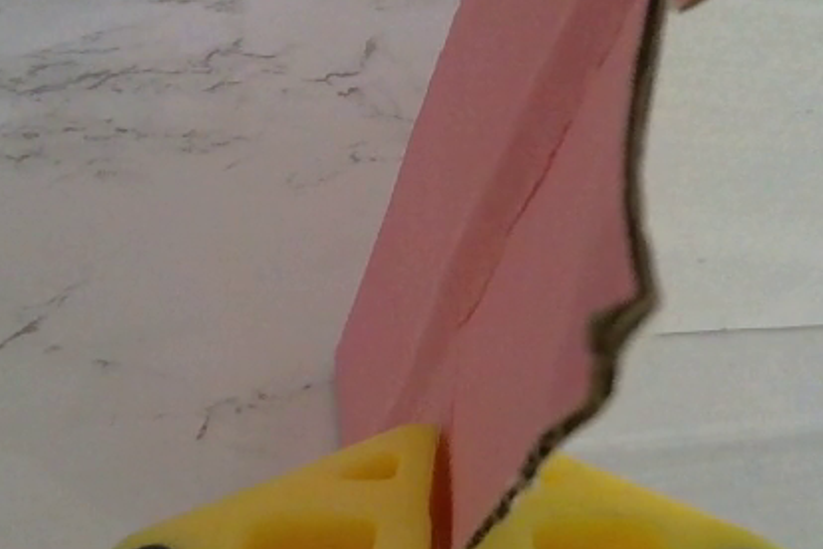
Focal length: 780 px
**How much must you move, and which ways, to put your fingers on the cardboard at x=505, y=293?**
0.2 inches right, 1.2 inches up, 0.2 inches back

